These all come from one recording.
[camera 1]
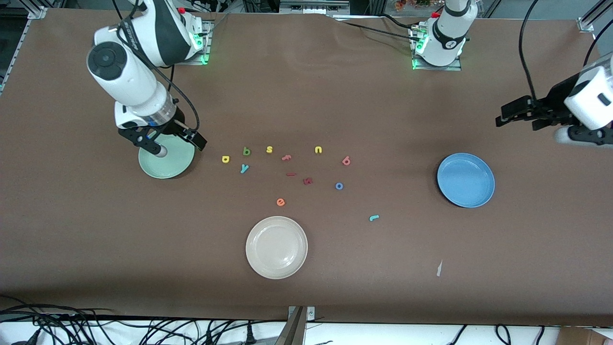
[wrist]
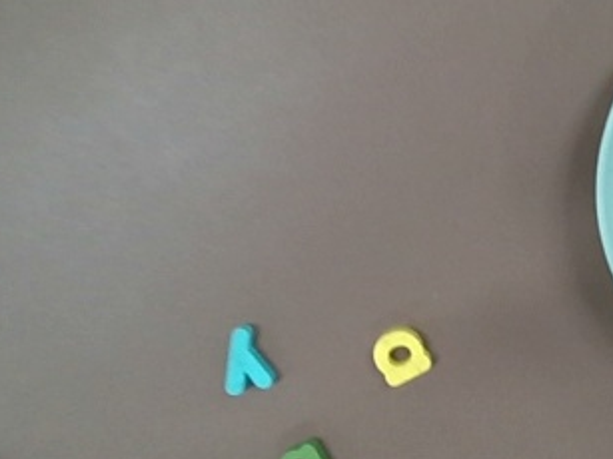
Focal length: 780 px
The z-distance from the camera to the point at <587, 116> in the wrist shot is 34.4 cm.
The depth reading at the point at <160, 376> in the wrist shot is 40.9 cm.
